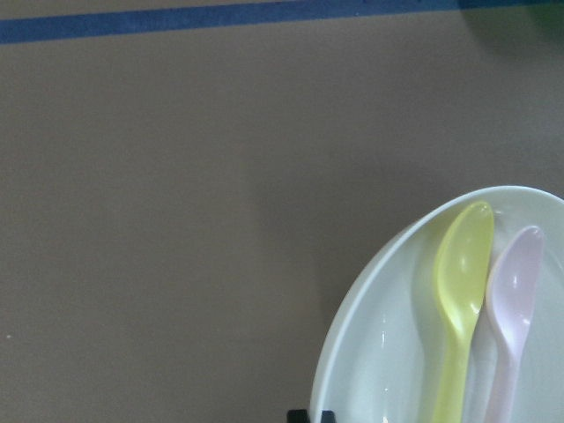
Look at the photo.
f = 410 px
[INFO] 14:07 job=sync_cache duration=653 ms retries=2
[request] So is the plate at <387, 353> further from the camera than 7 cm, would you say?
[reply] Yep.
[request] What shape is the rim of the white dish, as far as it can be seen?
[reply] The visible part of the rim is curved.
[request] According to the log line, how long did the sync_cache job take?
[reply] The sync_cache job took 653 ms.
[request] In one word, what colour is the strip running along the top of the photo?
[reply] Blue
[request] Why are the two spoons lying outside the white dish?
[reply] They're actually inside the dish.
